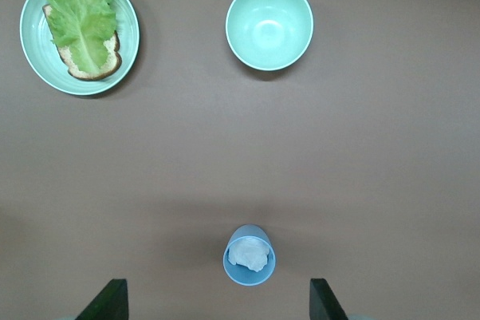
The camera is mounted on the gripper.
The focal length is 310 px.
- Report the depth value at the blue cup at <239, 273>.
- 502 millimetres.
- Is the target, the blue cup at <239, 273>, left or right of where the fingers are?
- Right.
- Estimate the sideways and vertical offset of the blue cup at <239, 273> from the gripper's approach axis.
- Right by 10 millimetres, down by 137 millimetres.
